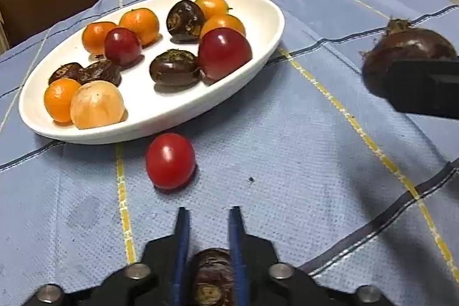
the red cherry tomato at (x=169, y=160) width estimate: 3 cm.
distance from the small orange fruit at (x=57, y=98) to the white plate at (x=265, y=20): 20 cm.
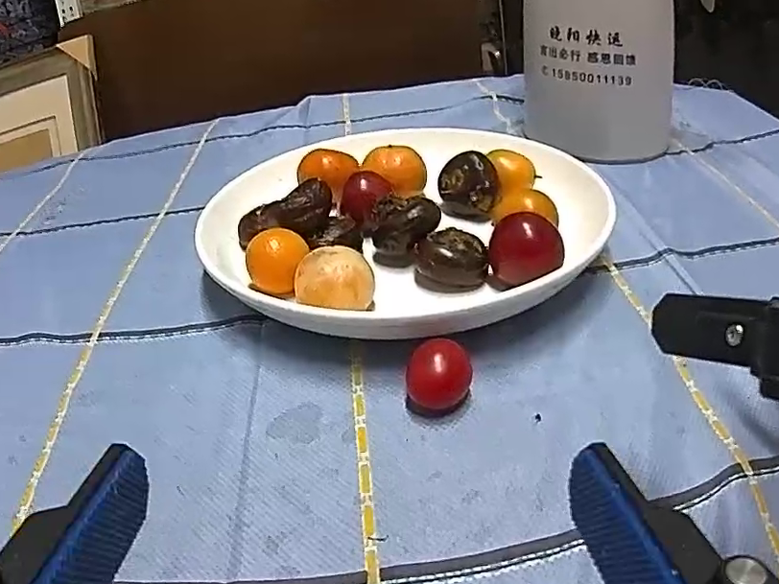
the small red tomato-like fruit at (x=437, y=367) width estimate: 3 cm.
distance from the white plate at (x=485, y=307) to the small orange fruit at (x=394, y=164): 17 cm.
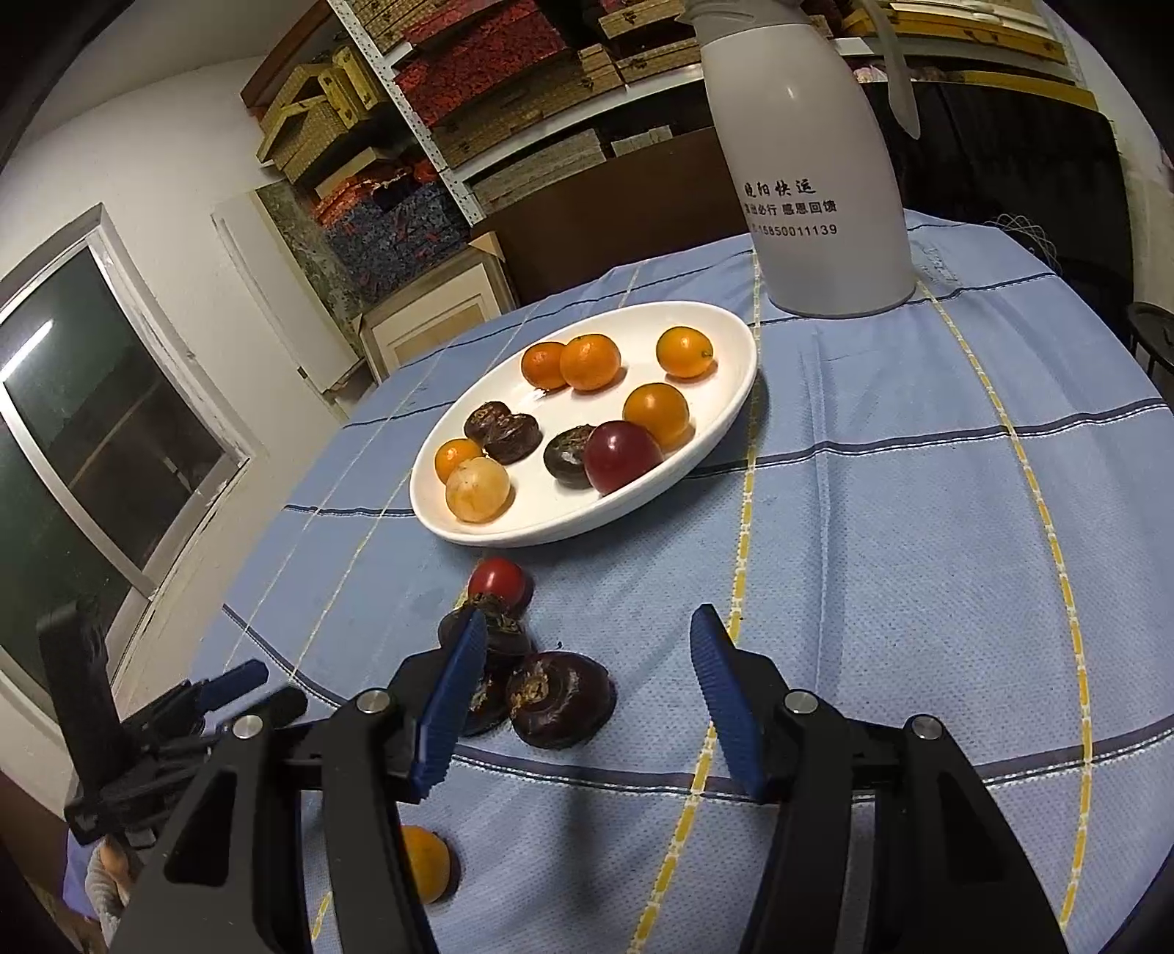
the orange at (x=588, y=362) width estimate: 5 cm.
distance from the red fruit at (x=621, y=452) to the orange at (x=588, y=362): 13 cm.
